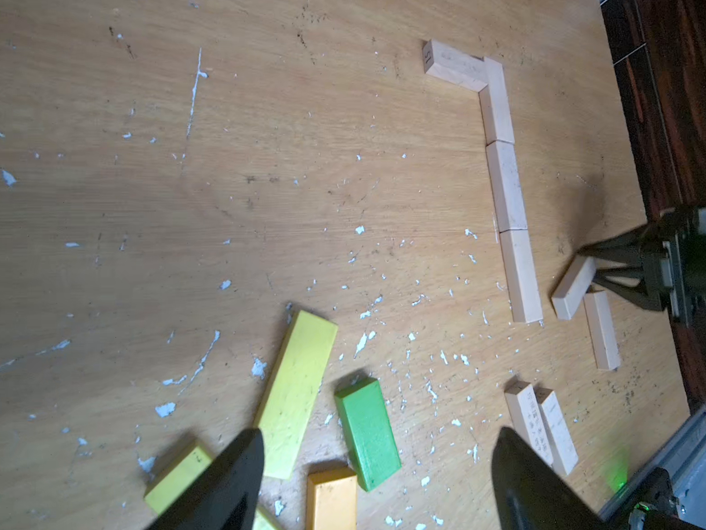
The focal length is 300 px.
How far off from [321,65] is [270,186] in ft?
0.36

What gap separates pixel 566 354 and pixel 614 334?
3.61 inches

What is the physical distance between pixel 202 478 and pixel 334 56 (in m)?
0.28

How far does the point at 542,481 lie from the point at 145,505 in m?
0.19

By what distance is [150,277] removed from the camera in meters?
0.18

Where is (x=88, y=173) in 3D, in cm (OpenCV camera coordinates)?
(-14.1, -4.6, 17.2)

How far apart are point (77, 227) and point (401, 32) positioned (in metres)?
0.30

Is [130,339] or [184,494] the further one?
[130,339]

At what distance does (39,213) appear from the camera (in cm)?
16.1

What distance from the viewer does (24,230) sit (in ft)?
0.52

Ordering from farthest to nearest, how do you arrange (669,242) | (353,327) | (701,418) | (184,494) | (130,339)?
(701,418), (669,242), (353,327), (130,339), (184,494)

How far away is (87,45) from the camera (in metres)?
0.18

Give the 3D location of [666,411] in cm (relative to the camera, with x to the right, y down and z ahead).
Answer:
(47.4, 20.7, 42.8)

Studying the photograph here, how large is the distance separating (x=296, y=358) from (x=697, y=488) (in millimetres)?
661

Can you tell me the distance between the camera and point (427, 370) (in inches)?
9.81

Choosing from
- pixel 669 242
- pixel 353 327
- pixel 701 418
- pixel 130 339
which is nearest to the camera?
pixel 130 339

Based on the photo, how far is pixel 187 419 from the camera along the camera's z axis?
0.17 meters

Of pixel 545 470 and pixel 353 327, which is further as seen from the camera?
pixel 353 327

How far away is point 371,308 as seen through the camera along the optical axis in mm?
235

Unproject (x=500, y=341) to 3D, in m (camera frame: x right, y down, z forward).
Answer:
(0.147, 0.071, 0.292)

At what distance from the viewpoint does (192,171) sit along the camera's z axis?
0.637 ft

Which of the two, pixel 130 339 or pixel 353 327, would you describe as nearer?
pixel 130 339

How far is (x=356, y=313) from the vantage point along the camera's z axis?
0.23m
